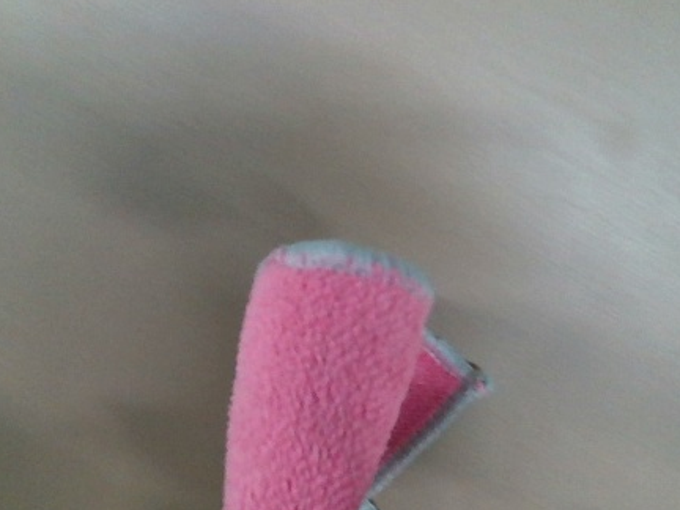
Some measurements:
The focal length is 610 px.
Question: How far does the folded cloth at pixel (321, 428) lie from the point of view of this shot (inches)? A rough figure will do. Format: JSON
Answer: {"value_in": 3}

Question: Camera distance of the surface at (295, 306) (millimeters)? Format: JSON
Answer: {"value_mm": 92}

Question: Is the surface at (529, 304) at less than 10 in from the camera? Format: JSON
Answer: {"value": true}

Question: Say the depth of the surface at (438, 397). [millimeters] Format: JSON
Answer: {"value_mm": 169}

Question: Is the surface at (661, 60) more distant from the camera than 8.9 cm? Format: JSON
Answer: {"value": true}

